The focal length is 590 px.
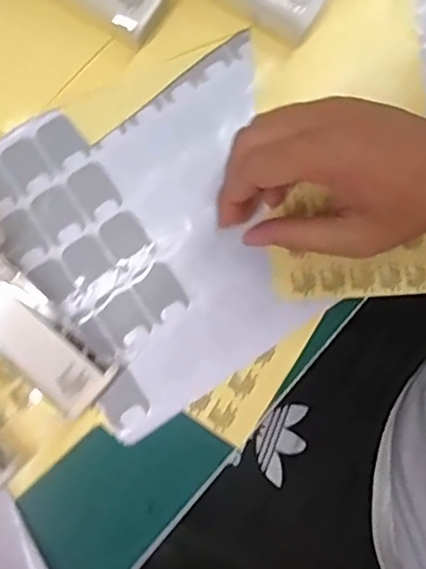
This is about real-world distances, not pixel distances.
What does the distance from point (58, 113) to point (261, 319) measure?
0.178 m

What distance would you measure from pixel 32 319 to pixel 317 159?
174 millimetres

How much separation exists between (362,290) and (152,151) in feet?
0.494

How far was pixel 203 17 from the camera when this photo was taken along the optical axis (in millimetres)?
360

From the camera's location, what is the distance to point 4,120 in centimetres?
35.6

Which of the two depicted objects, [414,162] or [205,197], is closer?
[414,162]

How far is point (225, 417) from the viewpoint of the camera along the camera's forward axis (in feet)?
1.185

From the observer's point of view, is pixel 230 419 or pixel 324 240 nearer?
pixel 324 240

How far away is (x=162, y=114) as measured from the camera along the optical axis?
0.363 m

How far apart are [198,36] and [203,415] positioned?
23.2cm

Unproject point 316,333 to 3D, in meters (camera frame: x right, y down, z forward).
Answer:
(0.061, 0.027, 0.366)

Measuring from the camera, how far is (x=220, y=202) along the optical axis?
0.326 meters

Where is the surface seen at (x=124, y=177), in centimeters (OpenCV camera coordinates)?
(-5.5, -6.6, 35.9)

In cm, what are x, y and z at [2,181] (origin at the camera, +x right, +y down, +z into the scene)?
(-13.1, -6.4, 35.5)

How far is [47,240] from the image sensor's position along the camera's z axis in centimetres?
35.4

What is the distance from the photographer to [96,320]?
13.94 inches

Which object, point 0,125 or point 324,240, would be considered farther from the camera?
point 0,125

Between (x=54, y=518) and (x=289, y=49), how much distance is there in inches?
12.66

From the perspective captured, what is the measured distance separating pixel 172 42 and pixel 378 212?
0.557ft

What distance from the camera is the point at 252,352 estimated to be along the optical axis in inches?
14.29

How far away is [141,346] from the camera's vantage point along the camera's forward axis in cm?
35.6
